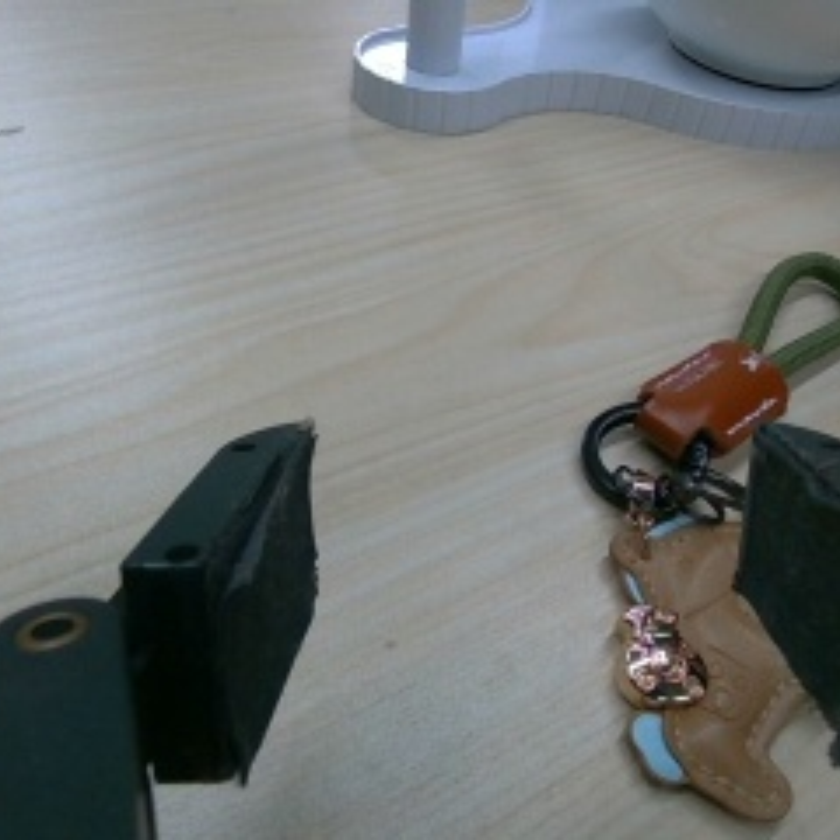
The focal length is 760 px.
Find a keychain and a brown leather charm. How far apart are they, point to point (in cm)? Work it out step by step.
Keychain: pixel (708, 687), depth: about 13.2 cm
Brown leather charm: pixel (719, 393), depth: about 17.4 cm
Offset in the image plane: about 5.5 cm
Depth offset = 17.4 - 13.2 = 4.2 cm
Straight-line distance = sqrt(offset in the image plane^2 + depth offset^2) = sqrt(5.5^2 + 4.2^2) = 6.9 cm
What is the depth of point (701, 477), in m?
0.162
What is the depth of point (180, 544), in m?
0.069
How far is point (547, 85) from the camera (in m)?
0.285
